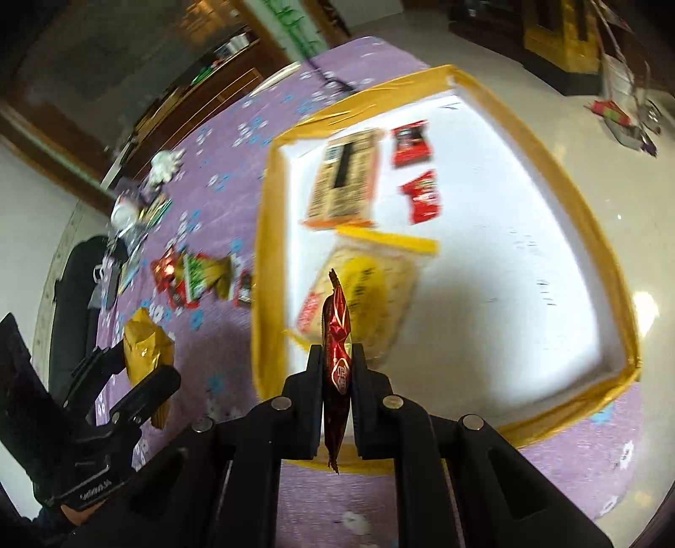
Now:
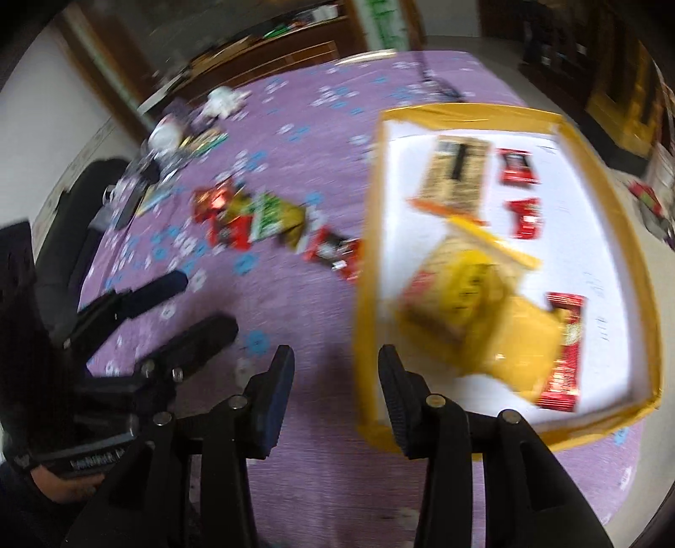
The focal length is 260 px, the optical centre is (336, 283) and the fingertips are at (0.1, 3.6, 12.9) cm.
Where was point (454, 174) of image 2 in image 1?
[338, 181]
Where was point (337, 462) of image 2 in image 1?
[287, 475]
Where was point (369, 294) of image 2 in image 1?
[264, 330]
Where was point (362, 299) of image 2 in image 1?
[257, 336]
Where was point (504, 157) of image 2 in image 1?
[396, 138]
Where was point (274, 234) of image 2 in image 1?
[205, 291]
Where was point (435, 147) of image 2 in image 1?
[324, 157]
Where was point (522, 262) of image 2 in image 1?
[417, 250]
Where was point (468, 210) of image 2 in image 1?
[355, 213]
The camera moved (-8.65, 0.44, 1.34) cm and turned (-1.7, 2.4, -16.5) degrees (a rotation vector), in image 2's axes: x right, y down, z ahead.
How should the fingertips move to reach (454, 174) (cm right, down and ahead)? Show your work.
Match in image 1: (338, 181)
Lens distortion: too large to triangulate
Estimated depth ≈ 20.2 cm
Right of the camera ≈ 10.7 cm
Down from the camera ≈ -9.9 cm
Offset = (right, down, depth) - fingertips = (10.7, -9.9, 20.2) - (0.1, 3.6, 12.9) = (10.6, -13.5, 7.3) cm
Would the fingertips close on that exact spot? no
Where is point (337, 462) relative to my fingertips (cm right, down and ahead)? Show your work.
Match in image 1: (287, 475)
Lens distortion: too large to triangulate
Estimated depth ≈ 14.8 cm
Right of the camera ≈ 0.0 cm
Down from the camera ≈ 12.3 cm
Offset = (right, down, depth) - fingertips = (0.0, 12.3, 14.8) - (0.1, 3.6, 12.9) = (-0.1, 8.7, 1.9) cm
Would the fingertips close on that exact spot? no
